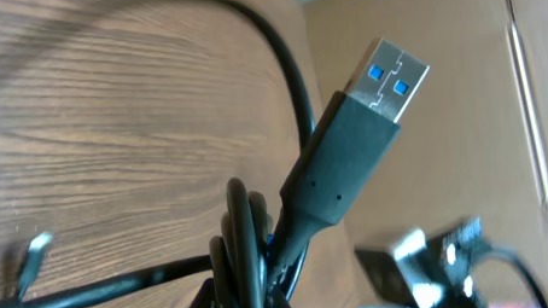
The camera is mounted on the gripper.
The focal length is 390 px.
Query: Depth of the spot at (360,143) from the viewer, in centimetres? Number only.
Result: 11.2
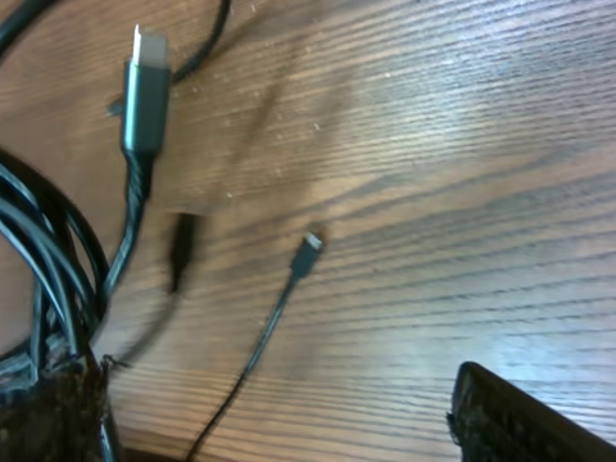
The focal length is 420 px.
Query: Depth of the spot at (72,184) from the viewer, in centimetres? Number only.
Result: 29.9
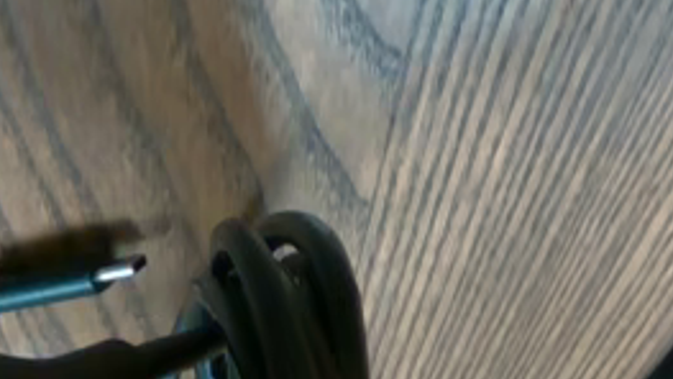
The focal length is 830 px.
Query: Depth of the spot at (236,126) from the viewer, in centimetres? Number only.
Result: 13.7
